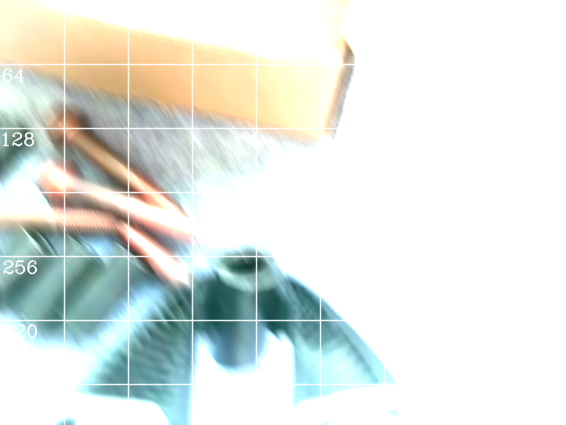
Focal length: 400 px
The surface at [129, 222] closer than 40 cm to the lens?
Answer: Yes
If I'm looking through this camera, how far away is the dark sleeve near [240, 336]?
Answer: 11.8 cm
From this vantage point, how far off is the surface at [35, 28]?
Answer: 15.1 cm
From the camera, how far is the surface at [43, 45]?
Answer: 16.0 cm
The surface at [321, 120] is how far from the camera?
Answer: 16.3 cm
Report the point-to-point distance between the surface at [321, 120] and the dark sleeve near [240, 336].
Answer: 9.0 cm
